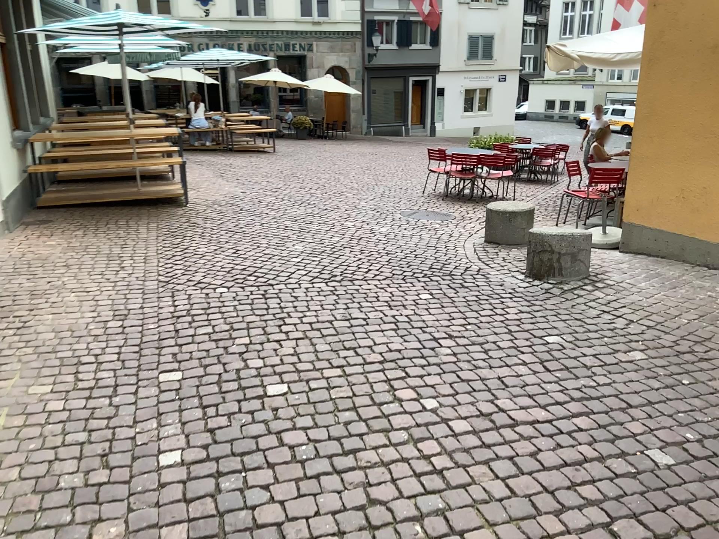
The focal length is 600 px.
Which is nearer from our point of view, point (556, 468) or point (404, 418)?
point (556, 468)

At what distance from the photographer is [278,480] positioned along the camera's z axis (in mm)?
2299

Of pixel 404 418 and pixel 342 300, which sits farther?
pixel 342 300

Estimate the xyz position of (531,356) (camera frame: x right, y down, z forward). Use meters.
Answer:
(1.01, 0.50, 3.42)

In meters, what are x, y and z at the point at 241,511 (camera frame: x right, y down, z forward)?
(-0.40, 0.86, 2.13)

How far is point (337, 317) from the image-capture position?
3.95 meters

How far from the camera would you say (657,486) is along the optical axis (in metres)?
2.28

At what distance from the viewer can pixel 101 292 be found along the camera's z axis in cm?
442

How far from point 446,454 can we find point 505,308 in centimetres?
194

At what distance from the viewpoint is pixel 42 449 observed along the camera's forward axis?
249 centimetres

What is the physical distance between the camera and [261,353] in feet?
11.2

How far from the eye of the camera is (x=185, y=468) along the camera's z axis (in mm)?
2367

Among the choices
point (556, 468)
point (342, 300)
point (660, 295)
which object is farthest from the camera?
point (660, 295)

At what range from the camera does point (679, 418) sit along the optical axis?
9.04 ft

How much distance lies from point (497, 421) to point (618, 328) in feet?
5.18

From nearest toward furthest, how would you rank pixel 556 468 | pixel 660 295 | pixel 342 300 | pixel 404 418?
pixel 556 468
pixel 404 418
pixel 342 300
pixel 660 295

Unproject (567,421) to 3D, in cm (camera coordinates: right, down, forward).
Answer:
(97, 69, 272)

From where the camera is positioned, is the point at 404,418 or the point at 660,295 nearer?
the point at 404,418

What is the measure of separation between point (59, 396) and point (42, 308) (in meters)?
1.46

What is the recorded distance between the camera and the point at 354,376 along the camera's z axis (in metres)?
3.14

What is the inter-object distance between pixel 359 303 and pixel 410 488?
6.76ft

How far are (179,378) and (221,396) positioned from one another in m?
0.31

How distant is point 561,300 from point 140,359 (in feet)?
9.69
